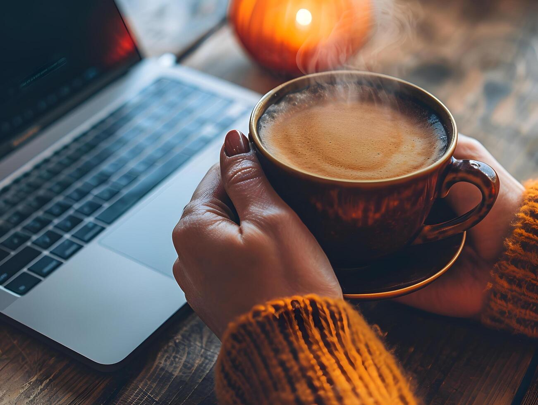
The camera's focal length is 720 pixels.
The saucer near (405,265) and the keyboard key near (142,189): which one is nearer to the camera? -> the saucer
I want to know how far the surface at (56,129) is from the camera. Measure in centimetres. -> 55.5 centimetres
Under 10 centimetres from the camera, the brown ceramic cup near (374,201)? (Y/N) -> N
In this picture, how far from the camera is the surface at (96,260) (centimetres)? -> 44.5 centimetres
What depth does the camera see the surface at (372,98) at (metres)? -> 0.418 metres
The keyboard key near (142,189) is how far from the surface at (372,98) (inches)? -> 7.0 inches
